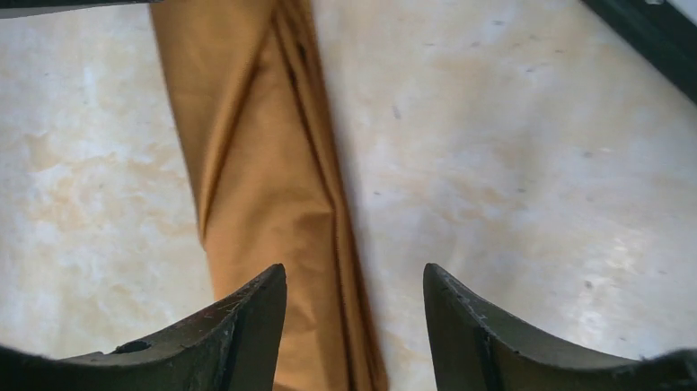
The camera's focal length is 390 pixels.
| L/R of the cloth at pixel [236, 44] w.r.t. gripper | left |
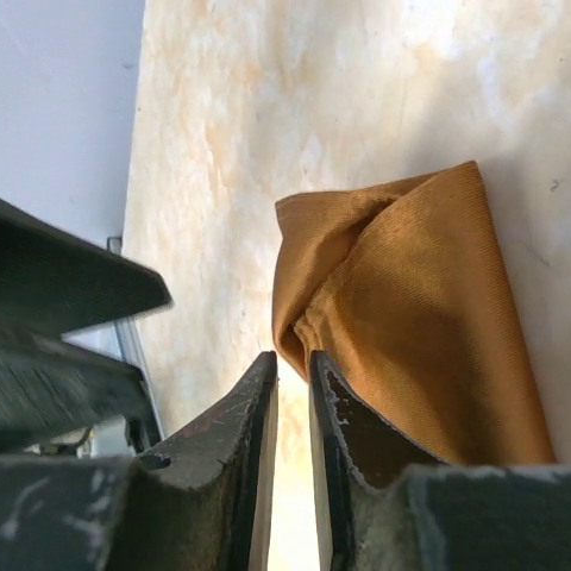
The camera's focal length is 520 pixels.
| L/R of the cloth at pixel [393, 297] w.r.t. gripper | right |
